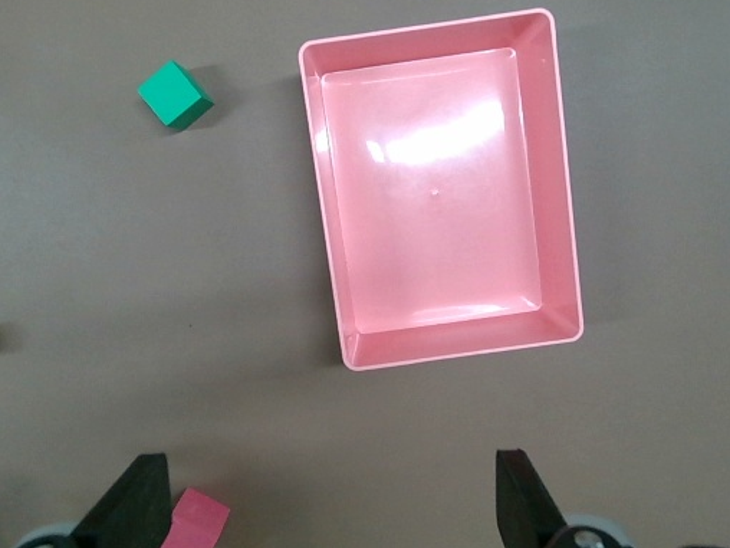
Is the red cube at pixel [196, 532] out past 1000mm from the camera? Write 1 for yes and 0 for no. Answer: 0
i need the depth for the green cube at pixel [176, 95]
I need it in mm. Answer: The green cube at pixel [176, 95] sits about 570mm away.
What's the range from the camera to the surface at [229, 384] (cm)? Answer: 67cm.
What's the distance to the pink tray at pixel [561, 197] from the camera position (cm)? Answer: About 55cm from the camera.
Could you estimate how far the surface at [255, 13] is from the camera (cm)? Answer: About 60cm from the camera.
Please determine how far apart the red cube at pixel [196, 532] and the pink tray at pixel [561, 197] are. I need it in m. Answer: I get 0.55m.
